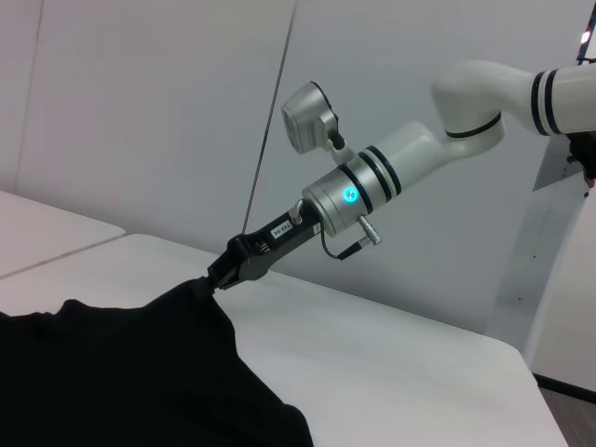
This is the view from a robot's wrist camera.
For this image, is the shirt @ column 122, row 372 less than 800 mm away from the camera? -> Yes
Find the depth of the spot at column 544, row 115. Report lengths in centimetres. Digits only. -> 48
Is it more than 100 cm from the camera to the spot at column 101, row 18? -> No
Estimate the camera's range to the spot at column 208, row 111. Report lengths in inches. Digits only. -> 33
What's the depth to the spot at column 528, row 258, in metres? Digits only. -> 1.85
